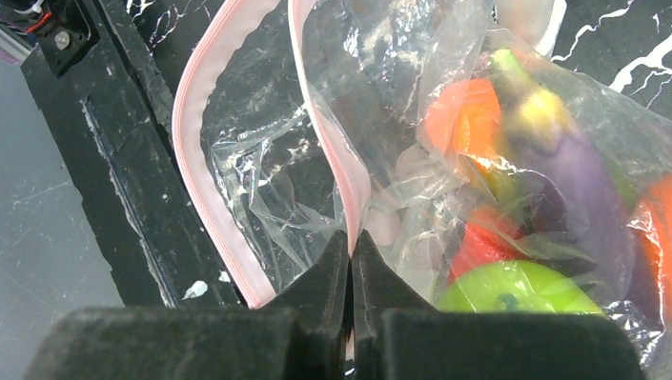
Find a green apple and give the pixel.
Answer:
(513, 289)

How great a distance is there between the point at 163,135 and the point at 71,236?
154 mm

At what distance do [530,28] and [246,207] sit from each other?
0.243 m

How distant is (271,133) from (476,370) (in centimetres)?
32.3

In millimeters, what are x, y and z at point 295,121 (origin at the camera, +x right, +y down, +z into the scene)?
(-32, -55, 334)

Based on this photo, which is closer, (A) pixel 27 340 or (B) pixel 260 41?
(B) pixel 260 41

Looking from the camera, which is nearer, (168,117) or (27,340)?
(168,117)

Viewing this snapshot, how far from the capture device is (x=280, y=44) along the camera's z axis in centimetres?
33.6

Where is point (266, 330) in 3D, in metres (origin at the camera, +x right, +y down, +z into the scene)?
(-0.006, 0.011, 0.034)

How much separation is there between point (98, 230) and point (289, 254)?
0.222 metres

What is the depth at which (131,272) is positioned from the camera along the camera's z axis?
40.1 cm

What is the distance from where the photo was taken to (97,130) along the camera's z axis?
16.77 inches

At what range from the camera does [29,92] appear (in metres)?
0.474

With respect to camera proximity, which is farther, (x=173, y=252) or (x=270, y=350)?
(x=173, y=252)

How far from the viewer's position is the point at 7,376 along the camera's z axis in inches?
18.79

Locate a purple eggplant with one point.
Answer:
(580,189)

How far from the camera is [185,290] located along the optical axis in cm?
37.7

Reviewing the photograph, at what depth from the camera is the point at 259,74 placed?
1.138 feet

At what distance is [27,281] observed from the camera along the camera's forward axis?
0.468m
